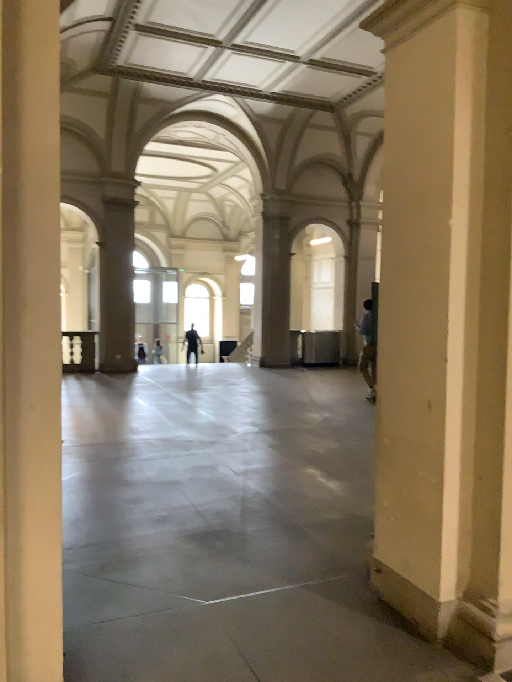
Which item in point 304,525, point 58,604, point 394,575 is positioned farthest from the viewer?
point 304,525

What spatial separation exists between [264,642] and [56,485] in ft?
4.71

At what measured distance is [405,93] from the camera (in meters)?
2.97

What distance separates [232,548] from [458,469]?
68.2 inches

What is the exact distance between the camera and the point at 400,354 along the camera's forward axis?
9.84 ft

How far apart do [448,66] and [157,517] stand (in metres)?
3.54

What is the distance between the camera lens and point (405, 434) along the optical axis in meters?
2.98

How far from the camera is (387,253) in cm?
311

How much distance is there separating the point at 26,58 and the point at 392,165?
1877 millimetres

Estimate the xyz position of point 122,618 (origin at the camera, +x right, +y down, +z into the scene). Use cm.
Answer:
(-68, 147, 295)

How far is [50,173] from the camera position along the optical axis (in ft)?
6.40

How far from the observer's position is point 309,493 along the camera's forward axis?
495 cm

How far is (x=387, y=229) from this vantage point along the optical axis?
10.2 ft

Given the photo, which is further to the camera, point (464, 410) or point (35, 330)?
point (464, 410)

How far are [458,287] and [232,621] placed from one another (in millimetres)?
2039

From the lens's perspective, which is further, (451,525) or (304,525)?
(304,525)

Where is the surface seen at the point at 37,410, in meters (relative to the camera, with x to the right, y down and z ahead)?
(-0.76, 0.27, 2.00)

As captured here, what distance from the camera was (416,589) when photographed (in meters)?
2.90

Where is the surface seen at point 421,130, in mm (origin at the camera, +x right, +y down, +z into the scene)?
(827, -1010, 2840)

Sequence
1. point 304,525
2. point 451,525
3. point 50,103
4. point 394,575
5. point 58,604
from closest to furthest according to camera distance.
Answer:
point 50,103
point 58,604
point 451,525
point 394,575
point 304,525

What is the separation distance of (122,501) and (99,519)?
0.42 meters

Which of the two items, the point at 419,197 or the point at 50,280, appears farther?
the point at 419,197

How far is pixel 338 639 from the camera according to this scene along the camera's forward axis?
280cm
